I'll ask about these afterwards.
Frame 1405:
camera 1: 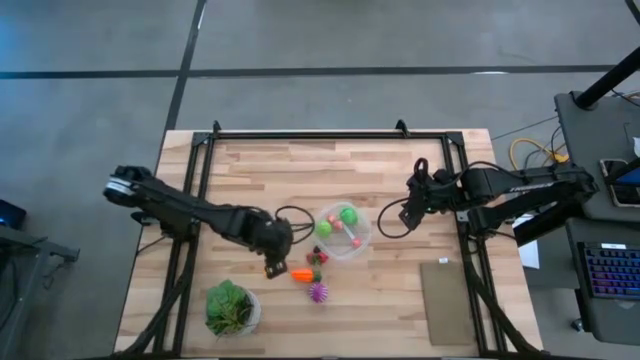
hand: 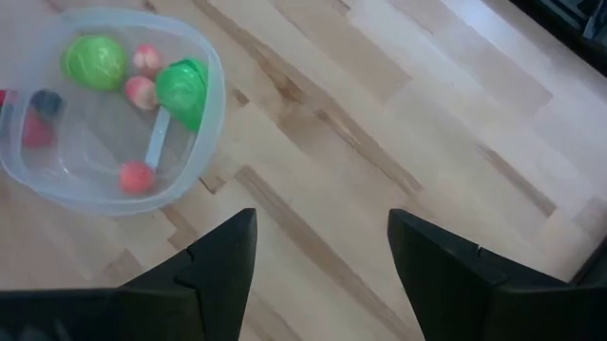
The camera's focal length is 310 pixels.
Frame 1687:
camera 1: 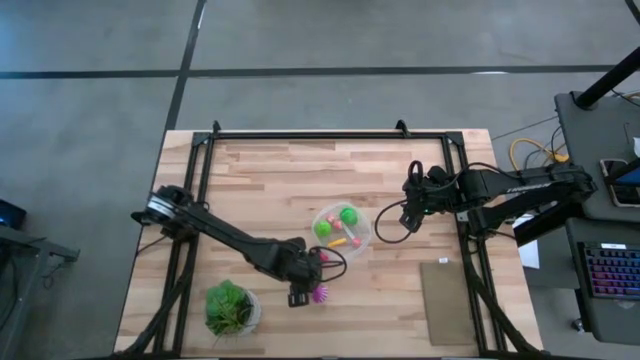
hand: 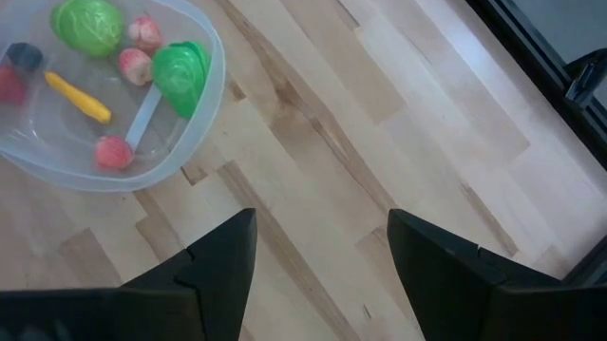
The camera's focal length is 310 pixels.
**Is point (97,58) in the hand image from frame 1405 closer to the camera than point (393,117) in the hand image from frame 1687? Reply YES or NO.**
YES

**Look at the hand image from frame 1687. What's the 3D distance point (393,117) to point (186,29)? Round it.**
About 22 cm

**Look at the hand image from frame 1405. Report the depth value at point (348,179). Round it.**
About 30 cm

